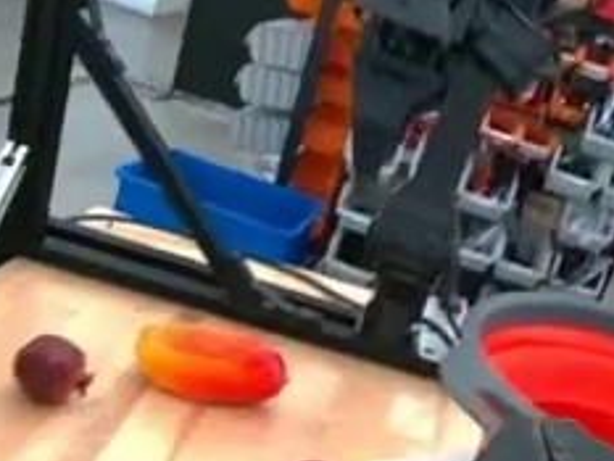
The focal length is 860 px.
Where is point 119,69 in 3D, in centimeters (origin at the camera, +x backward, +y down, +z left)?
(-79.8, -13.8, 15.8)

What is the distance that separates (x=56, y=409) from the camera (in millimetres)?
641

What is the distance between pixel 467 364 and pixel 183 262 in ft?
1.903

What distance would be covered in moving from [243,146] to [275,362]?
254.1 centimetres

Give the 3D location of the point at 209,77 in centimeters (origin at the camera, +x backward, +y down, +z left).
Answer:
(-499.7, -83.6, 51.1)

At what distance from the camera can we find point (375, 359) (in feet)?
2.744

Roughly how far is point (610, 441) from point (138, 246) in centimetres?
58.6

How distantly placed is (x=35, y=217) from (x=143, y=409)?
0.898 ft

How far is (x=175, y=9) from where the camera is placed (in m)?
5.335

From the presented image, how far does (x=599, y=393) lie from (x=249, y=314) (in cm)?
45.0

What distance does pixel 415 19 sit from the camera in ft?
1.585

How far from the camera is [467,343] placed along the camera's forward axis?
0.377 meters

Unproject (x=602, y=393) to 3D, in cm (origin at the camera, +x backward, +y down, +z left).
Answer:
(-45.2, 9.1, -16.5)

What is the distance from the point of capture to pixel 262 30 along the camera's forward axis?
307.2 centimetres

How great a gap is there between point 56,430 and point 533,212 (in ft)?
7.020

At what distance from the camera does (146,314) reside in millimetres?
816

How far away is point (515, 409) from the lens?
31.8cm

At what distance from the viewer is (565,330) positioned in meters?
0.460
